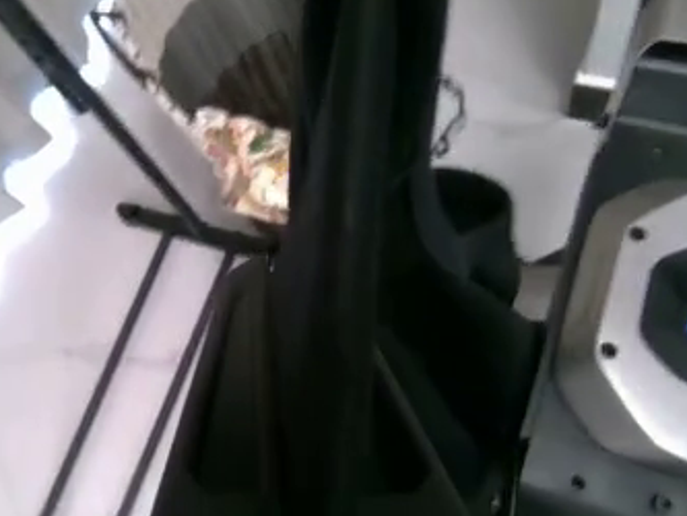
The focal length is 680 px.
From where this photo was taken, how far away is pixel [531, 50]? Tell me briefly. About 133.5cm.
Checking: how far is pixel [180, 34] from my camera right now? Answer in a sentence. I'd say 110.6cm.
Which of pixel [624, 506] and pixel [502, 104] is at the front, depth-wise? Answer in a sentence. Pixel [624, 506] is in front.
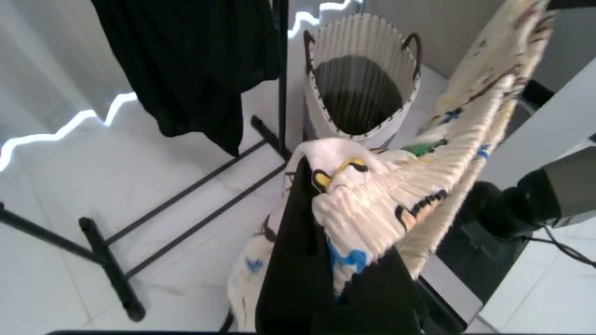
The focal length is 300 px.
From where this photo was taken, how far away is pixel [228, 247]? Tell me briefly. About 103.0cm.
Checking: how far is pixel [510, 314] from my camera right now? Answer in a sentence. I'd say 97.5cm.
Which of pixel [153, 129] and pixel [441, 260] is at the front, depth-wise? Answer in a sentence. Pixel [441, 260] is in front.
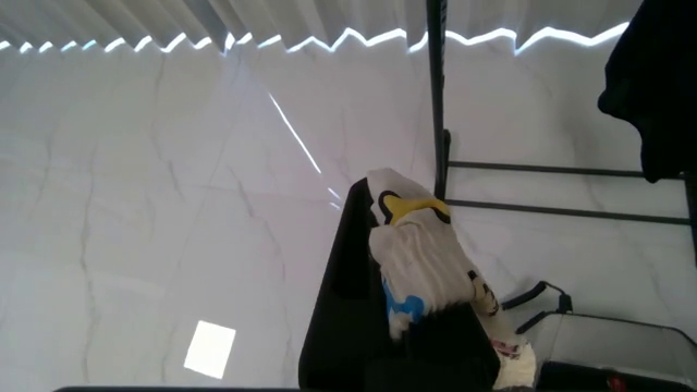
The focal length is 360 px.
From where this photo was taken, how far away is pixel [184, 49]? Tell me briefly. About 169.3cm.
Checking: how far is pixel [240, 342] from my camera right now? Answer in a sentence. I'd say 116.4cm.
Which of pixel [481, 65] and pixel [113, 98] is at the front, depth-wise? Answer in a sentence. Pixel [481, 65] is in front.
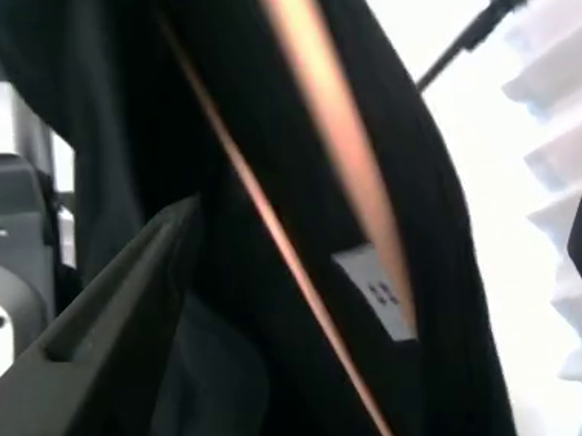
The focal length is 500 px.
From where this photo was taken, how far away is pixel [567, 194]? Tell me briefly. About 126.0cm.
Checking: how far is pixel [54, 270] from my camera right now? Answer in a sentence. I'd say 34.7cm.
